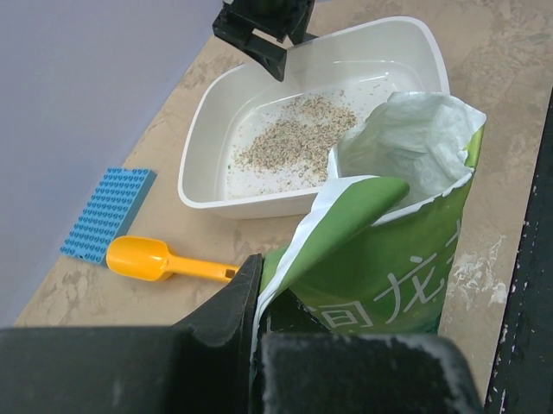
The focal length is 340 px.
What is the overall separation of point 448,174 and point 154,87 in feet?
2.46

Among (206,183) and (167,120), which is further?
(167,120)

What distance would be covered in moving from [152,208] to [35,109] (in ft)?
0.91

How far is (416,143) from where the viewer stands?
0.20 metres

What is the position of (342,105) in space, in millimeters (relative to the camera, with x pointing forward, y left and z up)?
(529, -95, 164)

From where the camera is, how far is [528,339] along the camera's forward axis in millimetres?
294

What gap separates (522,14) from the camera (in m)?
0.48

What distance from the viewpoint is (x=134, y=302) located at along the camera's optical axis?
0.51 metres

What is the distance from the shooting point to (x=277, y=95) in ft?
1.94

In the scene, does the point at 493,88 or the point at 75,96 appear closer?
the point at 493,88

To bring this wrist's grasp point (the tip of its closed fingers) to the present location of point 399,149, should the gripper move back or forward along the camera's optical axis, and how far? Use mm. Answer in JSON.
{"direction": "forward", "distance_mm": 54}

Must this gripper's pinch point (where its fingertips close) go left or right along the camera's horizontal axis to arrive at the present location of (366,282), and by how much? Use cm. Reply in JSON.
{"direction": "right", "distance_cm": 4.6}

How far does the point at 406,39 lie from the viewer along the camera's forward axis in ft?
1.52

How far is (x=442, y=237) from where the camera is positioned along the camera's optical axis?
0.530 ft

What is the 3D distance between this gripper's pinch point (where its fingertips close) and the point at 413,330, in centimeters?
10.8

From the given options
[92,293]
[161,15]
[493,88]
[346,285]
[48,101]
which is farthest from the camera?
[161,15]

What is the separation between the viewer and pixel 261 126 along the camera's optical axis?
57.9 centimetres

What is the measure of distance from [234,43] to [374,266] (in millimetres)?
402

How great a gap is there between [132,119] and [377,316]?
73.8 centimetres

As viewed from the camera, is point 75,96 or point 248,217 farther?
point 75,96

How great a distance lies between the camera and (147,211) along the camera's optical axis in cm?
59.9

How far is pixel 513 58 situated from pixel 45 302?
2.729 ft

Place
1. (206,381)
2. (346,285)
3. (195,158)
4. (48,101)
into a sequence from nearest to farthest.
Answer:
(206,381) < (346,285) < (195,158) < (48,101)

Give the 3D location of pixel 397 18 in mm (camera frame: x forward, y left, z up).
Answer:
(456, -158, 262)

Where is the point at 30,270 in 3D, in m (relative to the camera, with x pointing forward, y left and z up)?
(0.637, 0.481, -0.116)

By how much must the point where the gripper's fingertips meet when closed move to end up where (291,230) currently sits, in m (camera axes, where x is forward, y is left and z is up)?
(0.306, -0.021, -0.004)

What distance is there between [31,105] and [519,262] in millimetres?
766
